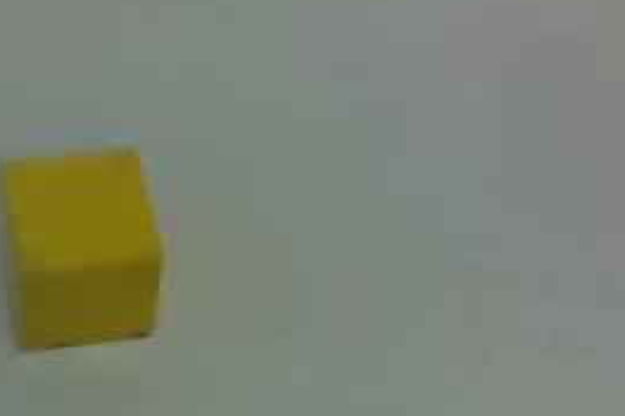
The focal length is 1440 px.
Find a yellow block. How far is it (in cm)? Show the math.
Position in the image: (81, 243)
Edges: (74, 155), (92, 344)
Span in the image = sqrt((92 - 74)**2 + (344 - 155)**2) = 190 px
Physical span ~ 5.4 cm
Distance = focal length * physical span / span in the image = 1440 * 5.4 / 190 = 40.9 cm
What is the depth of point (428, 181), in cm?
45.5
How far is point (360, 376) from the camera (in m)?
0.414
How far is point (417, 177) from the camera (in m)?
0.456
